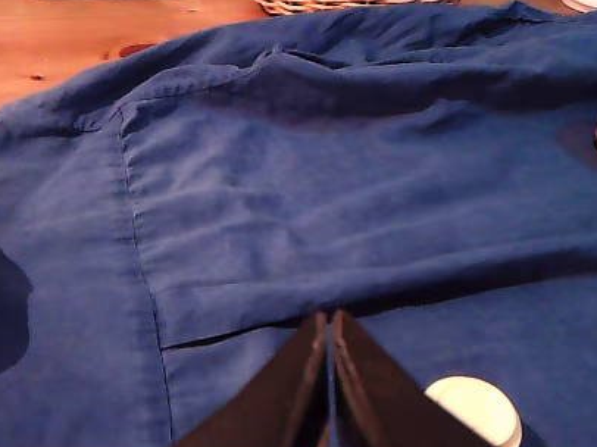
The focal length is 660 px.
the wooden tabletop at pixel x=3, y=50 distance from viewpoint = 0.52 metres.
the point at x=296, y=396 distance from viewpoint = 0.09 metres.
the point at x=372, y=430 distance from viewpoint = 0.09 metres.
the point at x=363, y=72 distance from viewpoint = 0.45 metres.
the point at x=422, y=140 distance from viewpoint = 0.46 metres.
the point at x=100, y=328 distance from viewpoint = 0.30 metres.
